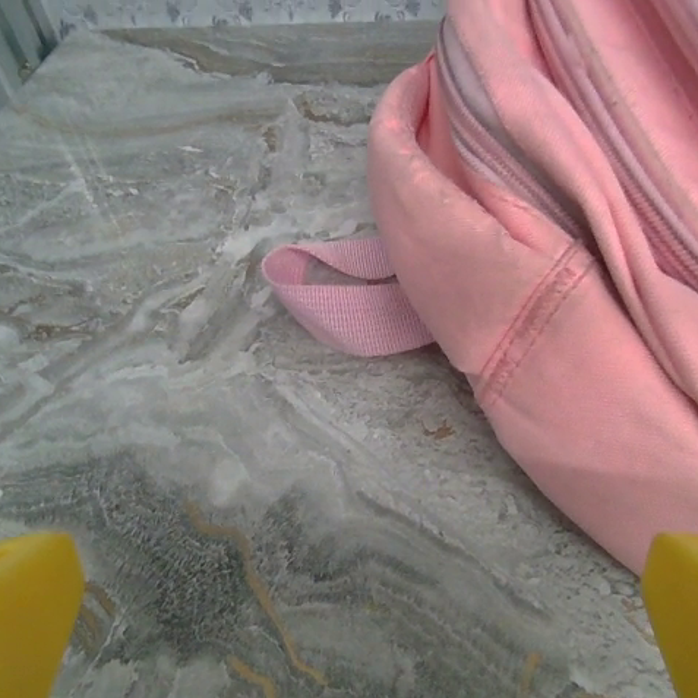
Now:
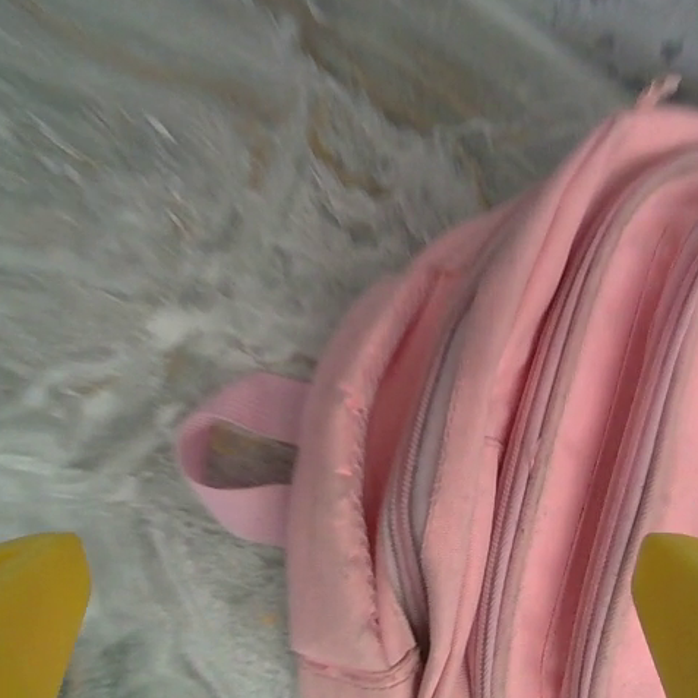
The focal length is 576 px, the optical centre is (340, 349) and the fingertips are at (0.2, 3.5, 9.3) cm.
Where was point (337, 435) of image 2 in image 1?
[386, 144]
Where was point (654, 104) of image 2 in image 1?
out of view
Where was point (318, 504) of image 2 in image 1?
[396, 187]
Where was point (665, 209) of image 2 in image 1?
out of view
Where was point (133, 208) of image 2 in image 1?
[184, 192]
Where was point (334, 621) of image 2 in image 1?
[466, 255]
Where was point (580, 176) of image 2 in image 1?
out of view
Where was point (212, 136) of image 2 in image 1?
[231, 139]
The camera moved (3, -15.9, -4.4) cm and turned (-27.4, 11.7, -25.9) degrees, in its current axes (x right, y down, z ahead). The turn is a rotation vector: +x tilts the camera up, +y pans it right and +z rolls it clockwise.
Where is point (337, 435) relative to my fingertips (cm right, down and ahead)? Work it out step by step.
Same point in image 1: (386, 144)
Lens distortion: small
Without the rotation = (386, 144) rotated by (27.4, -11.7, 25.9) degrees = (456, -216)
Disparity in y = -216 - 435 = -651 px
Pixels from centre = -216 - 349 = -565 px
Depth = (focal length * move down - pixels from centre * move ahead) / disparity = (576 * (-15.9) - (-565) * (-4.4)) / (-651) = (-9158.4 - 2486) / (-651) = -11644.4 / (-651) = 17.9 cm
Right of the camera = (x - centre x) * depth / focal length = (337 - 340) * 17.9 / 576 = -0.1 cm
Down from the camera = (y - centre y) * depth / focal length = (435 - 349) * 17.9 / 576 = 2.7 cm
From the fingertips = (right, down, depth) - fingertips = (-0.1, 2.7, 17.9) - (0.2, 3.5, 9.3) = (-0.3, -0.8, 8.6) cm
Between the fingers? no
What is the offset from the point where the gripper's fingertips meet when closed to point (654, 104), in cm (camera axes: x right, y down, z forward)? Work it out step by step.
Same point in image 1: out of view, so can't triangulate
Depth ~ 19.0 cm
Right of the camera ~ 10.5 cm
Down from the camera ~ -8.2 cm
From the fingertips = (right, down, depth) - fingertips = (10.5, -8.2, 19.0) - (0.2, 3.5, 9.3) = (10.3, -11.7, 9.7) cm
Between the fingers? no
